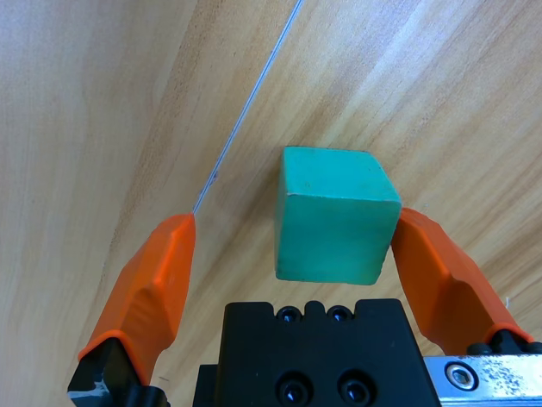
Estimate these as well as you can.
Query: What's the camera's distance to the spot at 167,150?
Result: 5.8 inches
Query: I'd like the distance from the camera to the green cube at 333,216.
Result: 4.6 inches
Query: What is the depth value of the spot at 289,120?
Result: 5.5 inches
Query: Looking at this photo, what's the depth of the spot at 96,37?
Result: 4.9 inches
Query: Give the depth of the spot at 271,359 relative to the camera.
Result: 2.7 inches
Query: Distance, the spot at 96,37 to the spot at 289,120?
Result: 3.1 inches
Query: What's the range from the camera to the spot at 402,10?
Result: 4.7 inches
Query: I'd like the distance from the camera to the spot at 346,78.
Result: 5.2 inches
